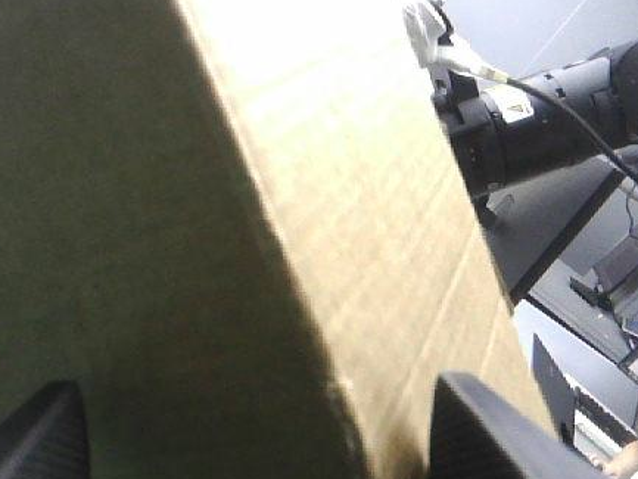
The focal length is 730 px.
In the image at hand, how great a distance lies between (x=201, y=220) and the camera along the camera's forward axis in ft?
0.333

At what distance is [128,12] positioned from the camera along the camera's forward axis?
0.095 metres

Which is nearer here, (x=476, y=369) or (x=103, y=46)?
(x=103, y=46)

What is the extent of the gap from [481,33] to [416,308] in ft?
9.290

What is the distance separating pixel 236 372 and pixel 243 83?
42mm

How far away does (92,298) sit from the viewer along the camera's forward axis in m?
0.111

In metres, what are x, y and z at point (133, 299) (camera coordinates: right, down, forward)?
(-0.028, 0.009, 0.109)

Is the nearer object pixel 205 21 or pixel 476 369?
pixel 205 21

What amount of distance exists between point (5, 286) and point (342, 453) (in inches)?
2.37

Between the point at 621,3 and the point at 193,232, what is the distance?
2971 millimetres

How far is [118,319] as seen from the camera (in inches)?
4.38

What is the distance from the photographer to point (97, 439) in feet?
0.395

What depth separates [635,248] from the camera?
375.4 cm

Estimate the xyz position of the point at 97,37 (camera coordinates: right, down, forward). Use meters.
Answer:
(-0.030, -0.028, 0.097)

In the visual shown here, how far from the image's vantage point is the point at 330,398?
104 millimetres

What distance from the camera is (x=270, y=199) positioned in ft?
0.329

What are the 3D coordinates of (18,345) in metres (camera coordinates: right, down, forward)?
(-0.050, 0.018, 0.119)

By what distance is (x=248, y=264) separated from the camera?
101 millimetres

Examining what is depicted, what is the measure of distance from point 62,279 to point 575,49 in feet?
9.626

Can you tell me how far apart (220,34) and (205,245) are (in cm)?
2.9

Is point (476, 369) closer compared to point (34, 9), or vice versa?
point (34, 9)
